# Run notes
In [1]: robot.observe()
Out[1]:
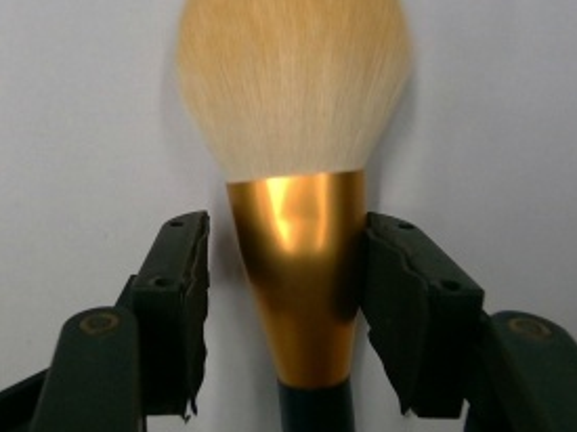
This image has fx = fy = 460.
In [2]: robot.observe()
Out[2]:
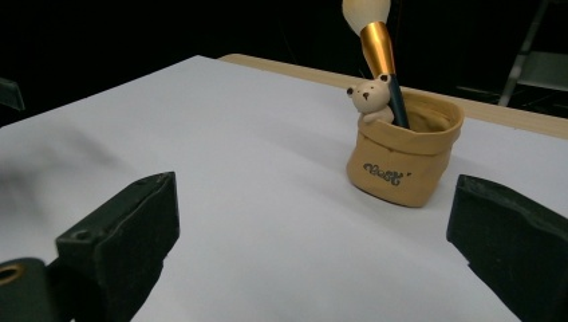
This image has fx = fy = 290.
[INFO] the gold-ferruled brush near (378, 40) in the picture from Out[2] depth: 242 millimeters
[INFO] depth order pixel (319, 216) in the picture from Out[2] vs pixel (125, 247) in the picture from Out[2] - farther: pixel (319, 216) in the picture from Out[2]
